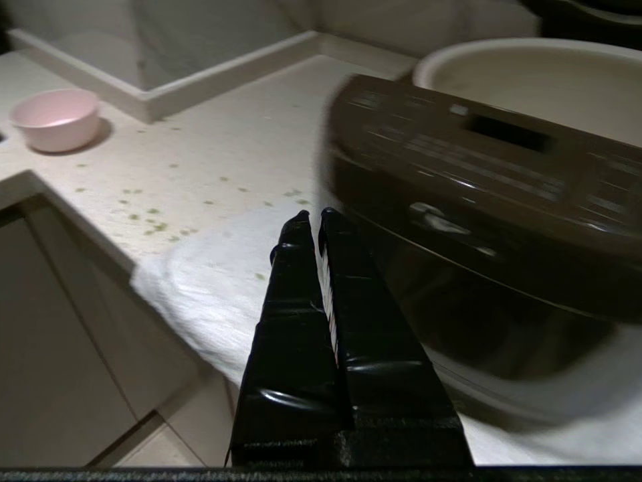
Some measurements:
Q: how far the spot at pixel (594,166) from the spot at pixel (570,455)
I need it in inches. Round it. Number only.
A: 8
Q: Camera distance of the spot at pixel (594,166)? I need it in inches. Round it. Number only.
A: 9
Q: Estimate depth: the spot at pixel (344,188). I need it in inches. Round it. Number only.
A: 10
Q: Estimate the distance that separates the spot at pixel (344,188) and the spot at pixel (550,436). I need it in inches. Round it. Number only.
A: 9
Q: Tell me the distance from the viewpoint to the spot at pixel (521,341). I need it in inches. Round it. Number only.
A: 9
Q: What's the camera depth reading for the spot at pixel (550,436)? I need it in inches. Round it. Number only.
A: 12
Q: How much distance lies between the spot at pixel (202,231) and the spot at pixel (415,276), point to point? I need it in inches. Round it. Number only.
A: 11
